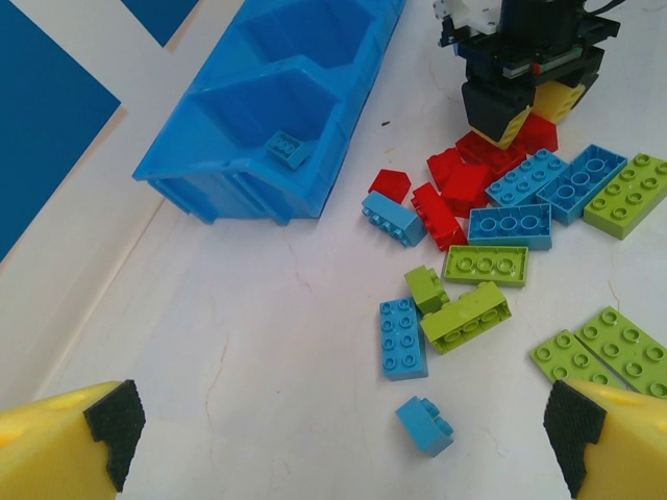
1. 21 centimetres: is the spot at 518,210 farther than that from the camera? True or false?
true
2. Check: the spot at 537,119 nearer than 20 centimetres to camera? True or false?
false
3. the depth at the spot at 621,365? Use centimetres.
26.1 centimetres
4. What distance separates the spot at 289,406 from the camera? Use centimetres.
36.8 centimetres
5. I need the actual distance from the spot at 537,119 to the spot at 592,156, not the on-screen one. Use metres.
0.060 metres
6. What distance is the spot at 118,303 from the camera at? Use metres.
0.581 metres
